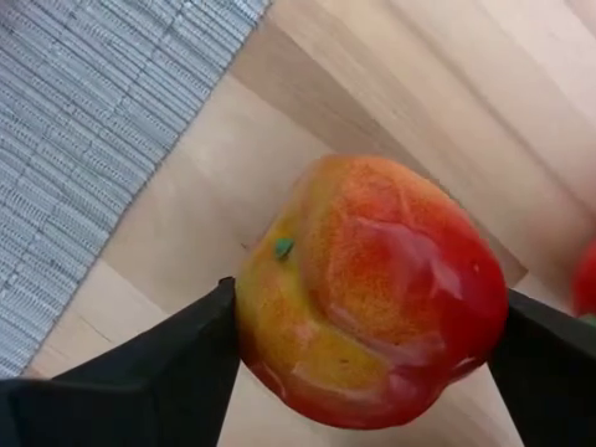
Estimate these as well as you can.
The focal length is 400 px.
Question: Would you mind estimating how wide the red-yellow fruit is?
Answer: 5.6 centimetres

